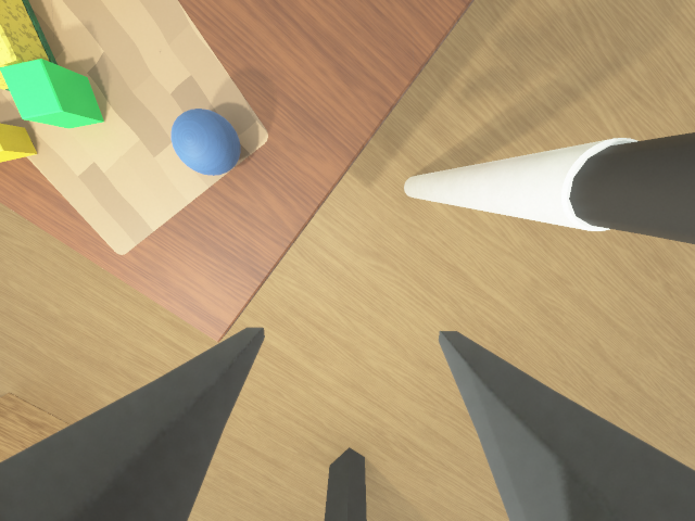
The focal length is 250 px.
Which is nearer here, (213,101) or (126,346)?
(213,101)

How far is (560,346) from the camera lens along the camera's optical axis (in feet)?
4.231

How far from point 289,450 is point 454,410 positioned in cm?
102.3

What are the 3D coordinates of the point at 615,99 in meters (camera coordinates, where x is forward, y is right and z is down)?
(0.980, 1.040, -0.626)

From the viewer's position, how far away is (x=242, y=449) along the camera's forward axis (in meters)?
1.564

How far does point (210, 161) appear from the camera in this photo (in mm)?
228

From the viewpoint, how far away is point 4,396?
1469 millimetres

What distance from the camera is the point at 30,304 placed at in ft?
4.342

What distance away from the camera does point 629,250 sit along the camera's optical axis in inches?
44.92

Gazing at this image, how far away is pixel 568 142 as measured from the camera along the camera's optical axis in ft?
3.372

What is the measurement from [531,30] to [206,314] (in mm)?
1393

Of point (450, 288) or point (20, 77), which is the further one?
point (450, 288)

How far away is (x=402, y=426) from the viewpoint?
1.469m

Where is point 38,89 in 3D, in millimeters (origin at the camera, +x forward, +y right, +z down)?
(224, -274, -152)

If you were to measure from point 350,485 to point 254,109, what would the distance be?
1.728 meters

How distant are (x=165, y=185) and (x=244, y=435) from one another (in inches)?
68.73

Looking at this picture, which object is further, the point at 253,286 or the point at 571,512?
the point at 253,286

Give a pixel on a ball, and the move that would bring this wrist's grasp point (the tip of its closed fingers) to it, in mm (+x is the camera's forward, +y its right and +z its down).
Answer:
[205,141], offset (114, -124, -133)

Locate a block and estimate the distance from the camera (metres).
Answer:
(51,94), 0.225 metres
